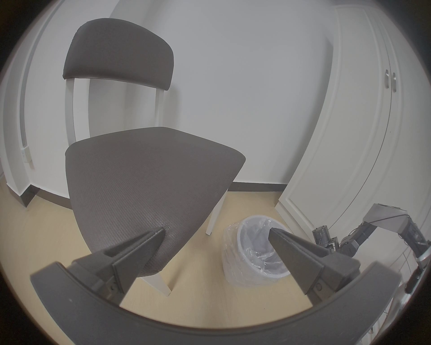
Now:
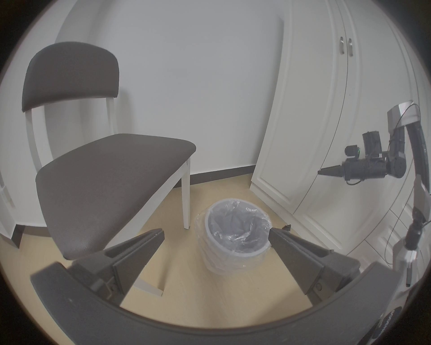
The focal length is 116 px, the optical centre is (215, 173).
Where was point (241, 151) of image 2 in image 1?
[274, 167]
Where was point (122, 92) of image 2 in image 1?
[172, 86]
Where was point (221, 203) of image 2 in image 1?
[254, 218]
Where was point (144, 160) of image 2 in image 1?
[204, 164]
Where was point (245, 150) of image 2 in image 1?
[278, 167]
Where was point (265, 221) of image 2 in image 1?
hidden
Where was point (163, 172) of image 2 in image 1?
[227, 183]
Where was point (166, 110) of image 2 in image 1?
[212, 113]
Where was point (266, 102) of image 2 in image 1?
[307, 122]
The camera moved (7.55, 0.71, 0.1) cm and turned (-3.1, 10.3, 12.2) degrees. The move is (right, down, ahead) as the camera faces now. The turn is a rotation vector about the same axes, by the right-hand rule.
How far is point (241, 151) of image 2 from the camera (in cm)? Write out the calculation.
Match in image 1: (274, 167)
Lens distortion: small
Corrected for the turn = (274, 167) rotated by (3.1, -10.3, -12.2) degrees = (247, 152)
Parallax in x = 247 − 241 = 6 px, too small to triangulate
Depth ≈ 97.7 cm
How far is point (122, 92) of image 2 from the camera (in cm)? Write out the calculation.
Match in image 1: (172, 86)
Lens distortion: too large to triangulate
Depth ≈ 39.5 cm
